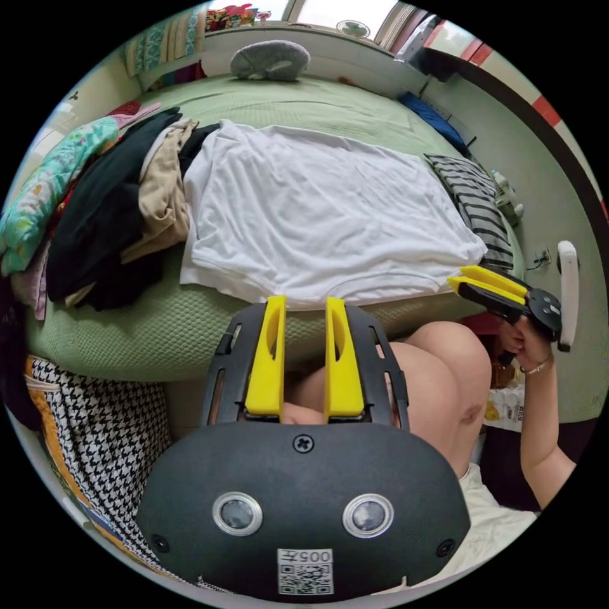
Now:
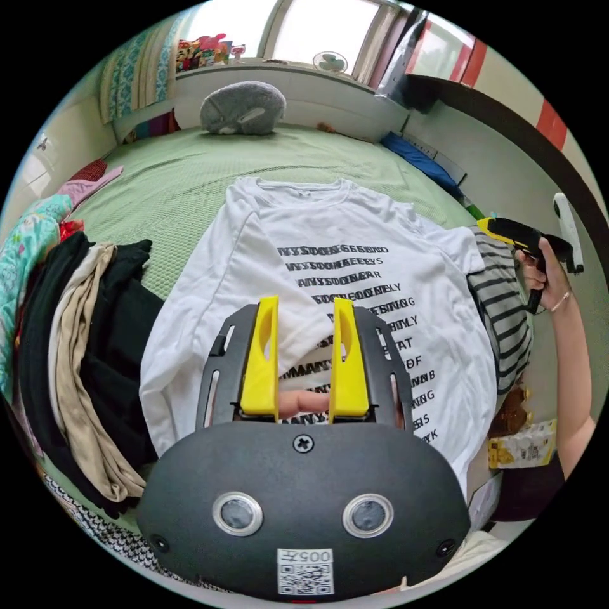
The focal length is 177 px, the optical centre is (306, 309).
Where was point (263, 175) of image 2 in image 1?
[294, 104]
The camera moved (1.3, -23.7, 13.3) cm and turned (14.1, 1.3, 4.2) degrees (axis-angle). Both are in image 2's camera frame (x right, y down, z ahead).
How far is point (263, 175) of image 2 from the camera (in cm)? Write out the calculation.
In image 1: (294, 104)
Lens distortion: too large to triangulate
Depth by eye ~ 36.3 cm
